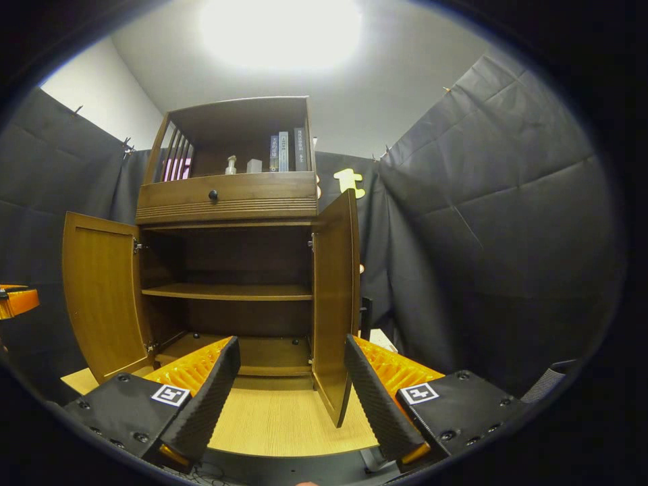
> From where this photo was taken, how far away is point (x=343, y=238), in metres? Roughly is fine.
I'd estimate 0.34 m.
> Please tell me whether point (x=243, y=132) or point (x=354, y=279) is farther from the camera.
That's point (x=243, y=132).
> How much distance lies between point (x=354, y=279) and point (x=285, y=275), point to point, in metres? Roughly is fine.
Close to 0.63 m.
